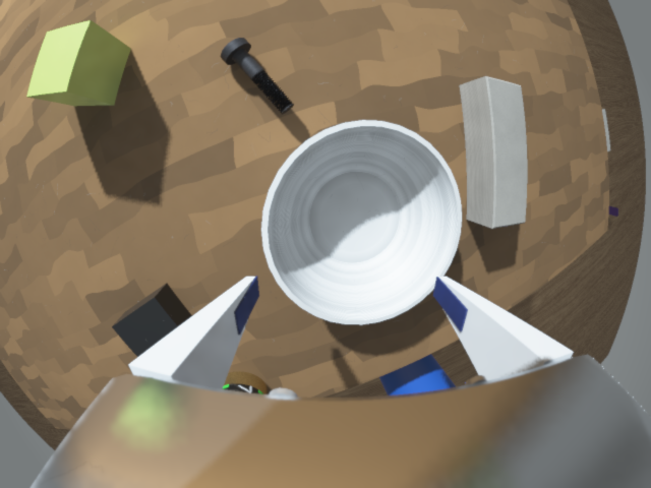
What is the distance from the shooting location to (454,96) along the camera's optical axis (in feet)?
0.525

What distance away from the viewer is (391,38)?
14.2cm

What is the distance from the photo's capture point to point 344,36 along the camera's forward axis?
0.138 meters

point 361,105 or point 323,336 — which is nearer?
point 361,105

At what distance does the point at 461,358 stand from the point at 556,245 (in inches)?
64.24

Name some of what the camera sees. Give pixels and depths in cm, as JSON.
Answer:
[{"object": "block", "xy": [494, 151], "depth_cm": 14.3}, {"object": "bolt", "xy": [255, 72], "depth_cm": 12.7}, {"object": "bowl", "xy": [361, 222], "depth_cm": 17.3}]

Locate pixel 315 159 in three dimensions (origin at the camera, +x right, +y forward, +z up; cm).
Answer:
(-0.5, 14.1, 4.7)

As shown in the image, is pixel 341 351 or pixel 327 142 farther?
pixel 341 351

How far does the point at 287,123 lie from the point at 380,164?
2.51 inches

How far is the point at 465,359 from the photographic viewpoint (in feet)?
4.983

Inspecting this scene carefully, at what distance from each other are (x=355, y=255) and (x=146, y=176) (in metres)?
0.153

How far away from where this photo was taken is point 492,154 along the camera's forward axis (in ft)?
0.474

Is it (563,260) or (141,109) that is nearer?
(141,109)

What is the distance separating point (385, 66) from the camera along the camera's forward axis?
5.84 inches

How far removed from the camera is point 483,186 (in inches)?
6.34

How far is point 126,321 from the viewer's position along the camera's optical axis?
0.482ft

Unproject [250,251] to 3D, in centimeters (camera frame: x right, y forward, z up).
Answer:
(-5.0, 17.1, -0.5)

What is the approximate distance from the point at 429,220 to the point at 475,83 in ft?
0.344
